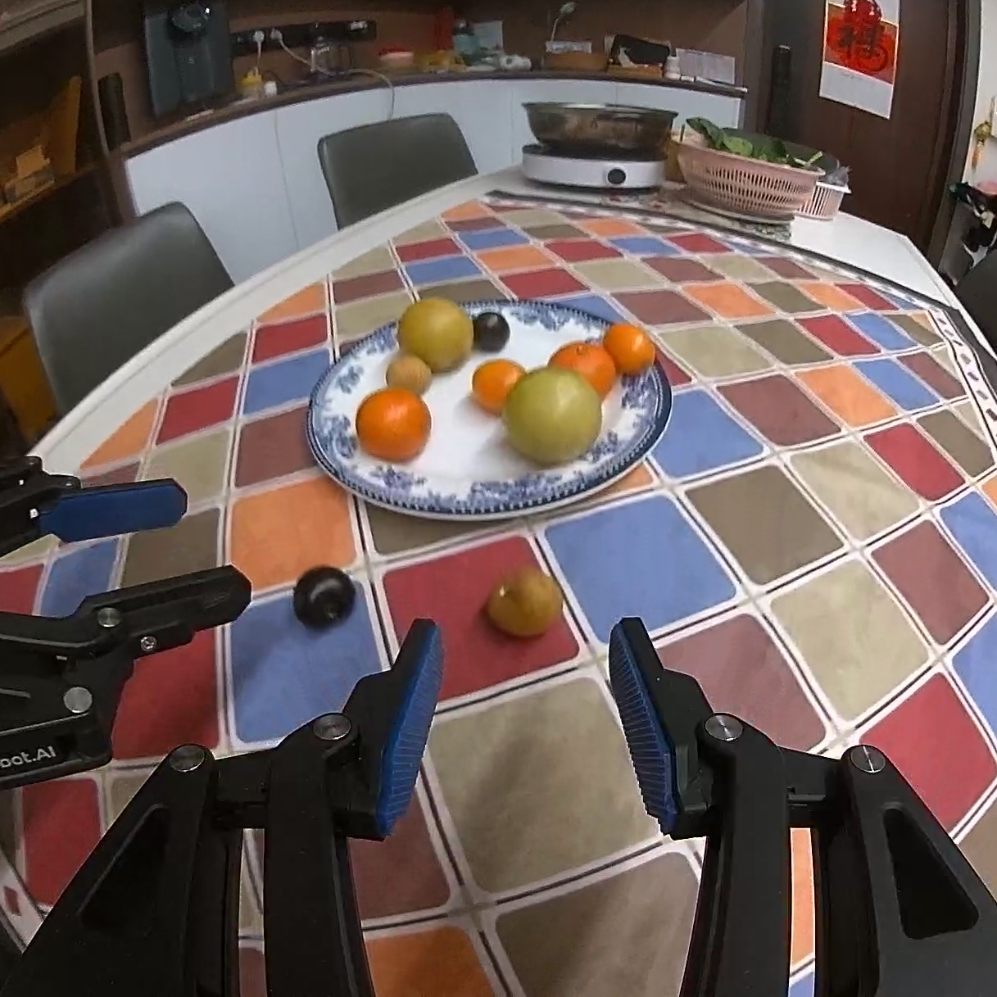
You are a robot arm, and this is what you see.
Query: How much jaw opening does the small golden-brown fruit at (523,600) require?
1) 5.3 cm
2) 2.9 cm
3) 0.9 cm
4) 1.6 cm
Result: 2
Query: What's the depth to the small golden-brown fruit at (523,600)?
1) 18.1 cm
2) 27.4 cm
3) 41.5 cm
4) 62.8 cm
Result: 1
